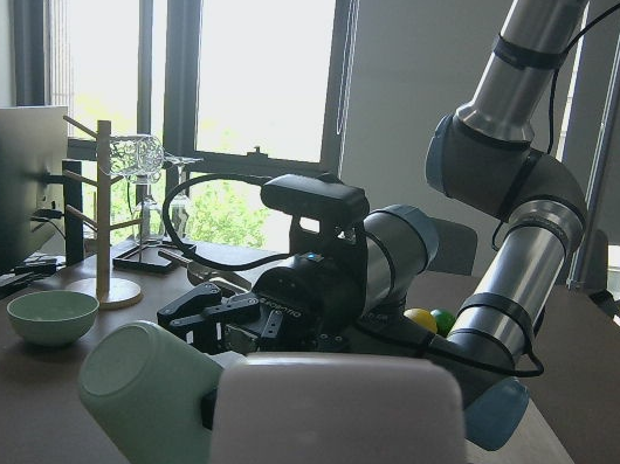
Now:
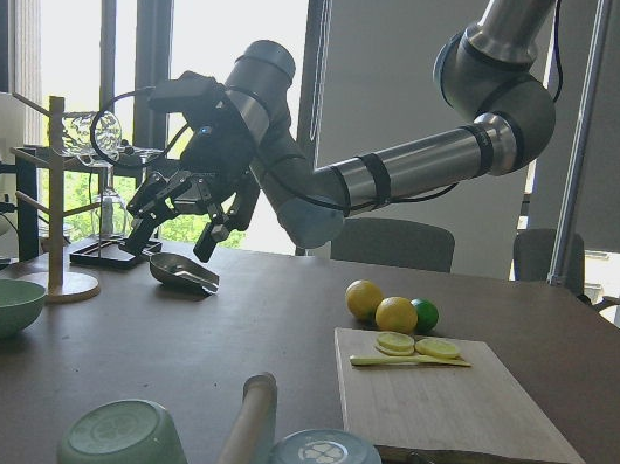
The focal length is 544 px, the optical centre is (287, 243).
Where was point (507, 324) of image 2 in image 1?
hidden
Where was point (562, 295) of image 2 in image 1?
[579, 301]
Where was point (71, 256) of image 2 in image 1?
[114, 261]
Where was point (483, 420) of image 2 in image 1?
hidden
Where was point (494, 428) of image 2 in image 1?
hidden
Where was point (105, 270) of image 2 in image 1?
[146, 275]
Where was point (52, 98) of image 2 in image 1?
[99, 124]
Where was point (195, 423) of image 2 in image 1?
hidden
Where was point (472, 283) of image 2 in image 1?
hidden
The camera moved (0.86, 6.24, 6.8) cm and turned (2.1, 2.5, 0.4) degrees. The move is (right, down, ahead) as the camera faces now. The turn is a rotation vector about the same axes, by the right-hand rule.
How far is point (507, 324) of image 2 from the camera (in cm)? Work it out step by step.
Match in image 1: hidden, so can't triangulate
Depth ~ 100.4 cm
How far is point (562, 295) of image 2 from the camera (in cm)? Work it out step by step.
Match in image 1: (579, 301)
Lens distortion: small
With the camera's turn undone = (579, 301) rotated by (-2.1, -2.5, -0.4) degrees = (551, 318)
Disparity in y = 318 - 295 = 23 px
Pixels from centre = 318 - 243 = 75 px
Depth = (focal length * move down - pixels from centre * move ahead) / disparity = (544 * 6.24 - 75 * 6.8) / 23 = (3394.56 - 510) / 23 = 2884.56 / 23 = 125.4 cm
